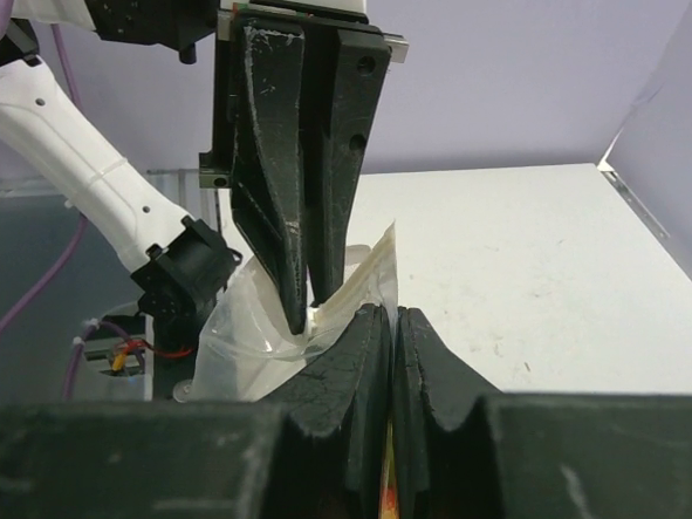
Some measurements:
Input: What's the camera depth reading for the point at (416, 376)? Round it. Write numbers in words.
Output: nine centimetres
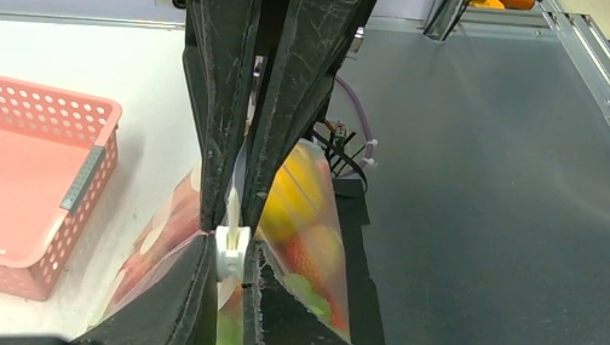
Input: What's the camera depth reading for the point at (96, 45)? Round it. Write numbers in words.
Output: seventy-two centimetres
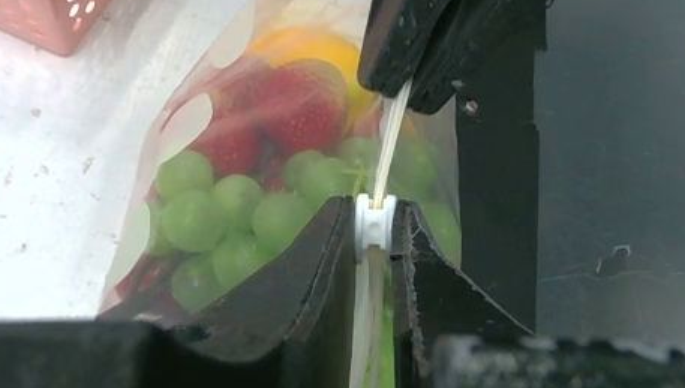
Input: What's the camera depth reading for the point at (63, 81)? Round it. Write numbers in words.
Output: forty-one centimetres
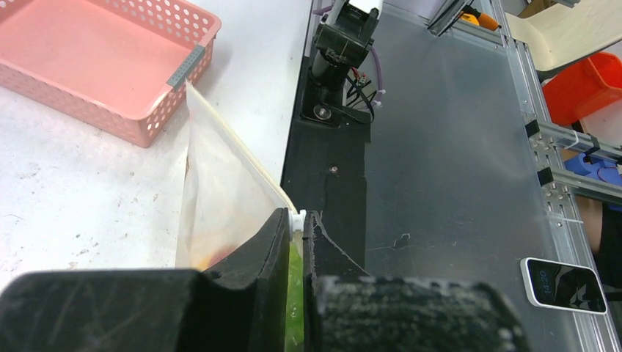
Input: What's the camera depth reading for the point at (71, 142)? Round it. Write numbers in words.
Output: forty-one centimetres
